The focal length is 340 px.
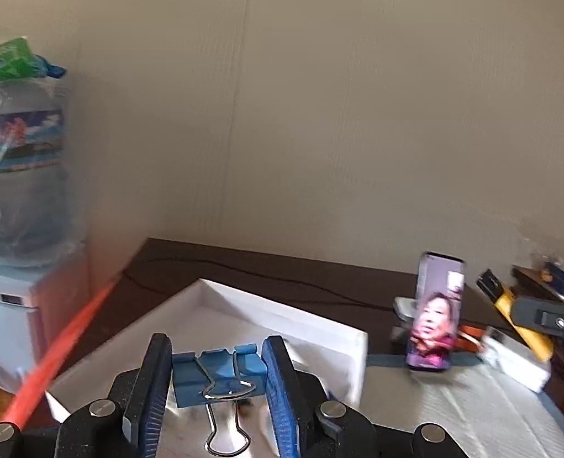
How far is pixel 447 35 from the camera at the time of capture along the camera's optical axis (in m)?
0.711

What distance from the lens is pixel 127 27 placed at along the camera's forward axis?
629 millimetres

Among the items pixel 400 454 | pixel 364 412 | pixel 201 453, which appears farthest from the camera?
pixel 364 412

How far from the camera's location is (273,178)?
0.767 meters

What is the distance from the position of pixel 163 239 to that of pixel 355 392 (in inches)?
23.47

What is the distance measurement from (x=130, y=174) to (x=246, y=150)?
0.271m

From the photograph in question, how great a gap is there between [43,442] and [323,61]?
79.9 centimetres

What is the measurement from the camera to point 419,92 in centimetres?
74.6

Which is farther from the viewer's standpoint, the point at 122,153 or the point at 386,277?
the point at 386,277

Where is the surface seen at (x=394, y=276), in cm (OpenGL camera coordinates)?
(27.9, -10.9, -80.3)

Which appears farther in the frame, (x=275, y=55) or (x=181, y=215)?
(x=181, y=215)

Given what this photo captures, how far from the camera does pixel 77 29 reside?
23.94 inches

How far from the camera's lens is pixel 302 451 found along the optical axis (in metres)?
0.066

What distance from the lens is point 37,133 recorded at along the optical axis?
487 millimetres

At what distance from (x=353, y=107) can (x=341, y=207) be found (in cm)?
23.7

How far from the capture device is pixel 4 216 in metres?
0.474

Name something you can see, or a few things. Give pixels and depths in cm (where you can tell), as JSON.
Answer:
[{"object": "blue binder clip", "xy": [220, 382], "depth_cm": 10.3}, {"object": "white tray", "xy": [333, 328], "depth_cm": 44.6}, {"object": "water dispenser", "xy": [15, 258]}]

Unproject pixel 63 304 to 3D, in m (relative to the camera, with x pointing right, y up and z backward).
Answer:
(-0.469, -0.158, -0.613)
